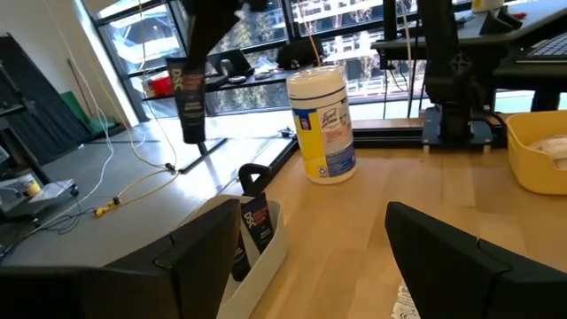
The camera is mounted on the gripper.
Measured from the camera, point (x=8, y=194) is 114.1 in away.
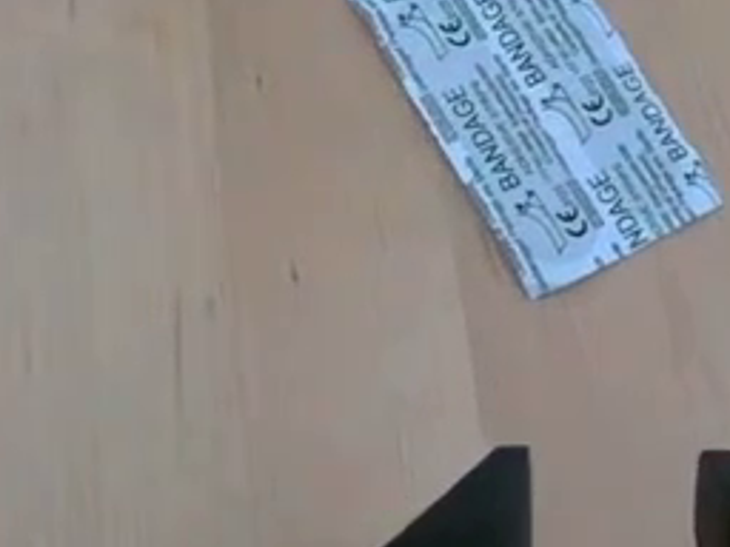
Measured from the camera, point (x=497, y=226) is 8.1 in away.
